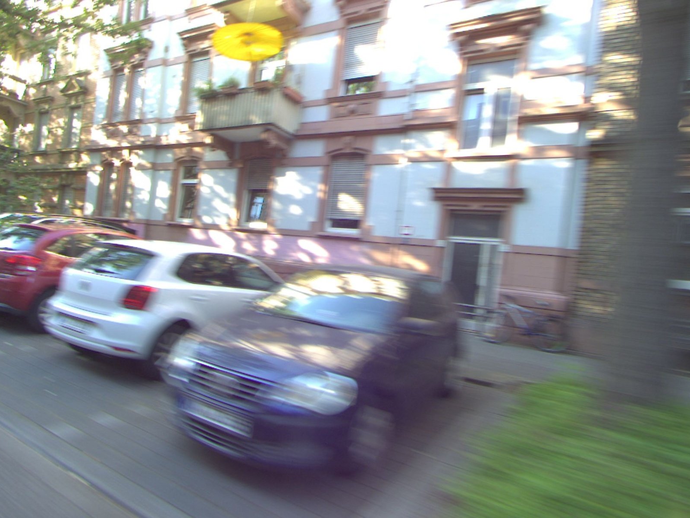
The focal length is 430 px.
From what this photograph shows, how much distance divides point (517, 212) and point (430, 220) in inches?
76.7

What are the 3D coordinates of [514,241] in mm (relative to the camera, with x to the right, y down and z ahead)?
(3691, -369, 9365)

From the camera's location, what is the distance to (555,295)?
882cm

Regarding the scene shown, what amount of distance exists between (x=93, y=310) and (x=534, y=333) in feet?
25.5

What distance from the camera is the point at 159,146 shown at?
1567 cm

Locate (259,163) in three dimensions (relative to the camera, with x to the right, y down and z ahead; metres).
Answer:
(-2.73, -2.93, 13.61)

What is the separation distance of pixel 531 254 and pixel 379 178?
13.8 feet

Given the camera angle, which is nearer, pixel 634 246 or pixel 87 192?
pixel 634 246

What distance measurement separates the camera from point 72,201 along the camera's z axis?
18655 mm

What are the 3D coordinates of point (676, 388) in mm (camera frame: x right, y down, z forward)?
(1858, 696, 2401)

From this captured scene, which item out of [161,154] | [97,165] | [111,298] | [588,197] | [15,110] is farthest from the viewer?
[15,110]

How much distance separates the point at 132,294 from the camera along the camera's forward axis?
4.33 m

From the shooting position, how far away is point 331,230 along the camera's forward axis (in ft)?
39.8

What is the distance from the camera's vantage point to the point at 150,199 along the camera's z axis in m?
15.9

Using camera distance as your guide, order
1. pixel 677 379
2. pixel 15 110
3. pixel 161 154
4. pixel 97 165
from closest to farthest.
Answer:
pixel 677 379 < pixel 161 154 < pixel 97 165 < pixel 15 110

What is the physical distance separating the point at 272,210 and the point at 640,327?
11.3 metres

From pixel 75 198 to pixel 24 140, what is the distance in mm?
5952

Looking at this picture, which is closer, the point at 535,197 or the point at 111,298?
the point at 111,298

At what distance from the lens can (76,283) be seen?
4.54 meters

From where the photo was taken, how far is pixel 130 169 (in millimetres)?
16729

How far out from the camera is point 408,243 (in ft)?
34.6

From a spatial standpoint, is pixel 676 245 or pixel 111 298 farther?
pixel 111 298

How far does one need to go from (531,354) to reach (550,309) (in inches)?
47.7
